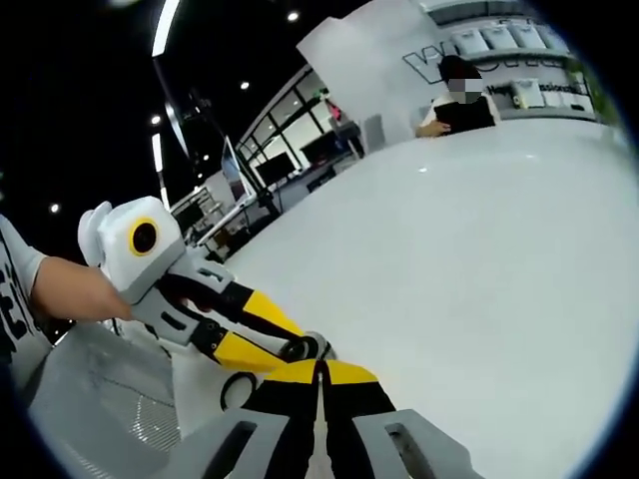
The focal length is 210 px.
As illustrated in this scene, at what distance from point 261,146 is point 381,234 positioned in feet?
14.634

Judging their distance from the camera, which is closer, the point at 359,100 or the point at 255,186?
the point at 255,186

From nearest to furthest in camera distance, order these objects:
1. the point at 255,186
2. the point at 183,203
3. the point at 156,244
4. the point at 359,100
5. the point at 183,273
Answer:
the point at 156,244, the point at 183,273, the point at 255,186, the point at 359,100, the point at 183,203

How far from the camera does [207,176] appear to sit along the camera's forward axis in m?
4.219

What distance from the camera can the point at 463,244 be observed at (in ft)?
0.530

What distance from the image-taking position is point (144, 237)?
0.116m

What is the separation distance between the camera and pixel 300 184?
201.0cm

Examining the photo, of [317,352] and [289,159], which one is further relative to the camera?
[289,159]

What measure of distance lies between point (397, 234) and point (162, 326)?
0.254 meters

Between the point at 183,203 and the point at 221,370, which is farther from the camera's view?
the point at 183,203

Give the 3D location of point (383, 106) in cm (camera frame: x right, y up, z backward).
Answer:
(65.0, 154.4, -173.6)

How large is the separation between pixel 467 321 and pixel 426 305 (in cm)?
3.5

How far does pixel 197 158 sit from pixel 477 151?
3.193ft

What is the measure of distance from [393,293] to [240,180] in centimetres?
68.7

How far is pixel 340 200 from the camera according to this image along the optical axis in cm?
49.5

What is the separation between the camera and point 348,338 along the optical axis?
14.9 cm

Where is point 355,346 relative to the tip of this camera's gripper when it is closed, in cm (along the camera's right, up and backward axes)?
(2.1, -0.5, -1.4)

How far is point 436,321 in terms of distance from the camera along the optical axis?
0.396ft

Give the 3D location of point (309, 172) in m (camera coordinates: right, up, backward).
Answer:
(-0.135, 0.866, -2.114)

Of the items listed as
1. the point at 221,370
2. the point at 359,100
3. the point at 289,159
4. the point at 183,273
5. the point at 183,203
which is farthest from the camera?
the point at 183,203

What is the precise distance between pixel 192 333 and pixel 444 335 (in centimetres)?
16.9

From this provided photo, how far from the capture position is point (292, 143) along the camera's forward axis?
11.478ft

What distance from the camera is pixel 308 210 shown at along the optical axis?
1.907ft

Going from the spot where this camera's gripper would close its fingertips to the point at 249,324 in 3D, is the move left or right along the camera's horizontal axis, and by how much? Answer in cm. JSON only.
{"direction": "left", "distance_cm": 6.1}

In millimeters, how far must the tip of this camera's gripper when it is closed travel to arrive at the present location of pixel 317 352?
9

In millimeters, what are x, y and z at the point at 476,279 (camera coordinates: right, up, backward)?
(116, -20, -126)

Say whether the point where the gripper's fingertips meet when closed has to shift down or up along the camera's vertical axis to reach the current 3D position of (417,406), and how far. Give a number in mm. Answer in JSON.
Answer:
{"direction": "down", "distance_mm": 20}
